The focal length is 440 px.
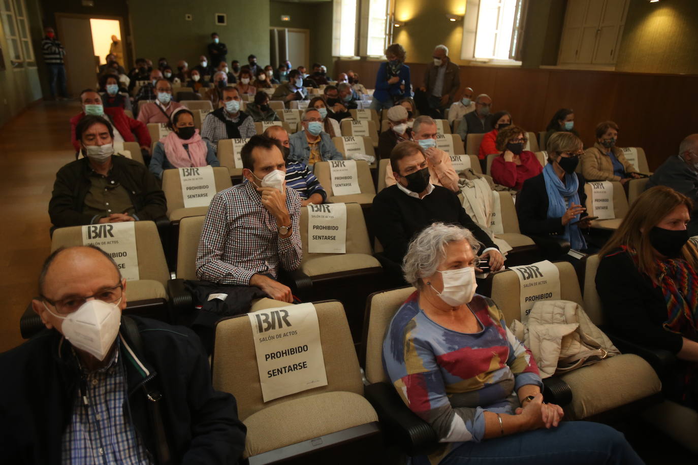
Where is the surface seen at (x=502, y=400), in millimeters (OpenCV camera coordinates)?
(536, 590, 1544)

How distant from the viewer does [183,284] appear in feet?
6.72

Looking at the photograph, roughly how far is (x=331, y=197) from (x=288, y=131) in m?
2.53

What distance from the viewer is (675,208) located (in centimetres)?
193

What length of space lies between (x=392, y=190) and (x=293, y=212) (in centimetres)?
63

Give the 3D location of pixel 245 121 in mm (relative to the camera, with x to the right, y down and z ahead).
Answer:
(-1125, -1202, 4777)

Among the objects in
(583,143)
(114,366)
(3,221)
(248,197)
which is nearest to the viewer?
(114,366)

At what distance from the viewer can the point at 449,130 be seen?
5832 millimetres

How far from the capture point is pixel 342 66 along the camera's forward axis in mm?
15758

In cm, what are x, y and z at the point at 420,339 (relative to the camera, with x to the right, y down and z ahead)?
(24, 35, 146)

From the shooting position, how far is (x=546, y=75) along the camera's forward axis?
7.97 metres

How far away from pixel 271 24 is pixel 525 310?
62.3 ft

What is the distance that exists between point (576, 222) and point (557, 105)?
5.68m

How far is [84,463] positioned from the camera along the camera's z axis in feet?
3.70

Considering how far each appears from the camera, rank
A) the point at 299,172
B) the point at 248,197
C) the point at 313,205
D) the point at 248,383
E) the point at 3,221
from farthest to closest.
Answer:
the point at 3,221, the point at 299,172, the point at 313,205, the point at 248,197, the point at 248,383

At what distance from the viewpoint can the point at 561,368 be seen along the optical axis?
1.75 meters

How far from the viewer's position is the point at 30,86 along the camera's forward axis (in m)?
12.2

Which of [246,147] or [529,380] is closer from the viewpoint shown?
[529,380]

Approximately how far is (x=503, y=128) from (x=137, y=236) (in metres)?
3.61

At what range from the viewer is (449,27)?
428 inches

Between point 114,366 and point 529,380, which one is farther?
point 529,380

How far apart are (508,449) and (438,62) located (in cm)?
676

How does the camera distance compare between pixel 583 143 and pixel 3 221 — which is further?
pixel 583 143
